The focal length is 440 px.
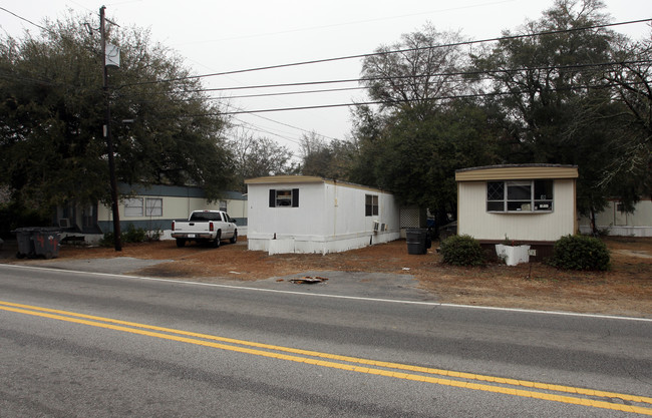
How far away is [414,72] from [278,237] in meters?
21.7

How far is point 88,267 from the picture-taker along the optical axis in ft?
48.6

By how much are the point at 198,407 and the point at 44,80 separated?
20.2m

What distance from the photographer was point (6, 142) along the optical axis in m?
20.2

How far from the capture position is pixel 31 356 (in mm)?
5129

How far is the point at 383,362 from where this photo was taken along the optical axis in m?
4.98

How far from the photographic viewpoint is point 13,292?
938 cm

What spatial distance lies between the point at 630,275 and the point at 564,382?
985 cm

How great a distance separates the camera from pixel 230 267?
1488 cm

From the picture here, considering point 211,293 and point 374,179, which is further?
point 374,179

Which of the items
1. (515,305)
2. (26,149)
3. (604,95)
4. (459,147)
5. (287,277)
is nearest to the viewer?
(515,305)

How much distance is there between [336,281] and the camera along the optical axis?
11.9 meters

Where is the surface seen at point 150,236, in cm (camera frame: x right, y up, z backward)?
(-989, -153, -2486)

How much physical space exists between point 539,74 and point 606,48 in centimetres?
355

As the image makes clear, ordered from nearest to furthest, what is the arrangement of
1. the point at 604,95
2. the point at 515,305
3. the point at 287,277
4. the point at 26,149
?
the point at 515,305
the point at 287,277
the point at 604,95
the point at 26,149

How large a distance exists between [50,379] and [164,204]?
22940 mm

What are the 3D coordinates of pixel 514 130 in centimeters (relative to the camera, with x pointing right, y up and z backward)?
(1131, 470, -2647)

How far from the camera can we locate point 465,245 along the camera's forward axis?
13.9 metres

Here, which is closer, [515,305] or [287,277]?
[515,305]

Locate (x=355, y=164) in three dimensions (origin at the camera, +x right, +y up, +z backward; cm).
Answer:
(202, 302, -3011)

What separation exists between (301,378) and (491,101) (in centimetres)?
2621

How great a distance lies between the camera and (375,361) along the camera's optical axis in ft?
16.4

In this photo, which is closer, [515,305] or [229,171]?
[515,305]
